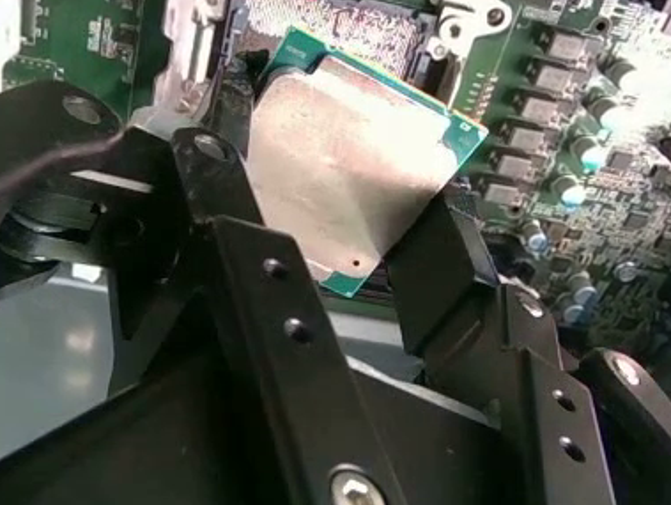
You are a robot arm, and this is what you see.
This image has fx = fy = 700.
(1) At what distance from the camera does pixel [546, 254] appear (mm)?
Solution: 255mm.
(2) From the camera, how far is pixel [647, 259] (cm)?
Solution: 26.2cm.
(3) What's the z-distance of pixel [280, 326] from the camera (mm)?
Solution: 80mm.
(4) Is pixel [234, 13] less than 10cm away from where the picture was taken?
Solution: No.
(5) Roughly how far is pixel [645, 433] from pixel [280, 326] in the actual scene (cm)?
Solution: 6.2cm.
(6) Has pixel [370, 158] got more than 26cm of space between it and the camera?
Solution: No.
